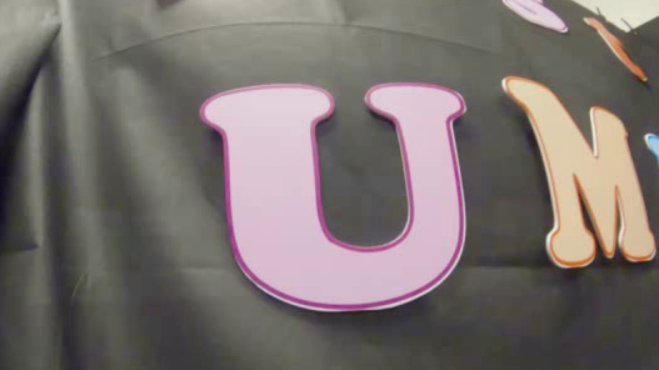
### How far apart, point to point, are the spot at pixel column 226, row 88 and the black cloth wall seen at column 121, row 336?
~36.1 cm

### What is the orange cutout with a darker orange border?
It is a letter M.

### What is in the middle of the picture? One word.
Letter

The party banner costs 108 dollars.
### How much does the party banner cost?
The party banner costs 108 dollars.

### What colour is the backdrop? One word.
Black

